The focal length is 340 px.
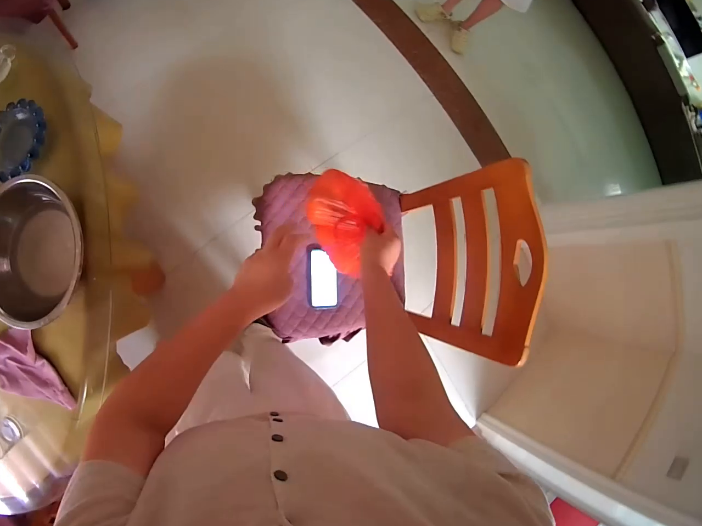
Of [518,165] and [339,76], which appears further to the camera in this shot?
[339,76]

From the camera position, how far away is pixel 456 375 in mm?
1497

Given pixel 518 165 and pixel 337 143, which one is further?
pixel 337 143

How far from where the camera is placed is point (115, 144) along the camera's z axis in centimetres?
66.1

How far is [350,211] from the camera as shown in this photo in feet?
2.105

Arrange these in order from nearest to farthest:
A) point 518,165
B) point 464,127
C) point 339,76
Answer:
1. point 518,165
2. point 339,76
3. point 464,127

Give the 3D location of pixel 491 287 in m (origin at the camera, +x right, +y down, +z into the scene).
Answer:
(0.320, 0.056, 0.718)

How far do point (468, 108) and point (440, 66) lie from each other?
0.261 m

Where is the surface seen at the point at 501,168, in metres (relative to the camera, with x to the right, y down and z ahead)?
(0.332, -0.199, 0.663)

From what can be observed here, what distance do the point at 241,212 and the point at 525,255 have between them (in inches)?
38.76

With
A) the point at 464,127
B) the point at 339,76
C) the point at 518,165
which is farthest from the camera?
the point at 464,127

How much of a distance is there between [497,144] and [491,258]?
119.0 centimetres

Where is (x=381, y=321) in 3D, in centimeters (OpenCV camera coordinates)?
(4.6, 8.6, 49.3)

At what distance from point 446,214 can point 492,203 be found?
6.20 inches

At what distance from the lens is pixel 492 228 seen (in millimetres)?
711

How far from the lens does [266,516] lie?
187 mm

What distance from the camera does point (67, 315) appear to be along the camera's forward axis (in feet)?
1.478

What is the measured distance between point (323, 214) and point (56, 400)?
66.5 cm

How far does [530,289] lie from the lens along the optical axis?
61.9 cm

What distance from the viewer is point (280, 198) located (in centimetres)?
88.3

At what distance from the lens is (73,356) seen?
1.490ft

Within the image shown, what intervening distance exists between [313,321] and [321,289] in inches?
3.69
